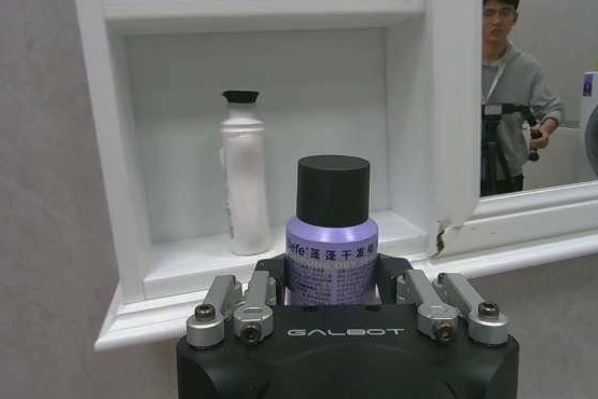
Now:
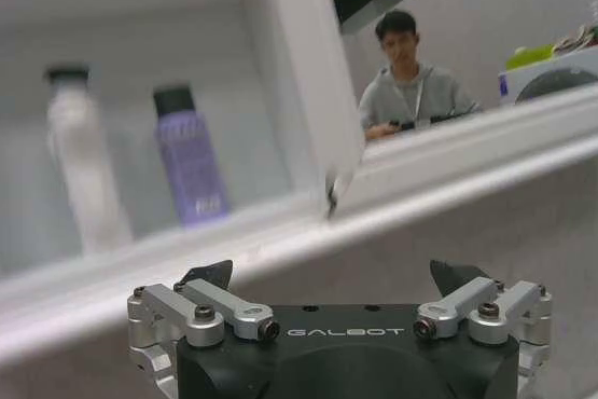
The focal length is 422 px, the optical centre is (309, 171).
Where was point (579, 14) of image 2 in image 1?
out of view
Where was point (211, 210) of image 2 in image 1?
hidden
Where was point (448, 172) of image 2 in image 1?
[545, 231]
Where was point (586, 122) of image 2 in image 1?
out of view
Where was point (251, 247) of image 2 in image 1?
hidden
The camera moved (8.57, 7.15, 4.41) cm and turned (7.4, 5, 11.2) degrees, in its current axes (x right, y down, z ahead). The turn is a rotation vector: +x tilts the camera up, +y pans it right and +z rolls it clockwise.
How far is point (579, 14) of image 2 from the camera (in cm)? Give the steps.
In image 1: out of view, so can't triangulate
Estimated depth ≈ 54.5 cm
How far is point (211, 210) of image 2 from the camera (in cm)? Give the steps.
In image 1: hidden, so can't triangulate
Estimated depth ≈ 38.2 cm
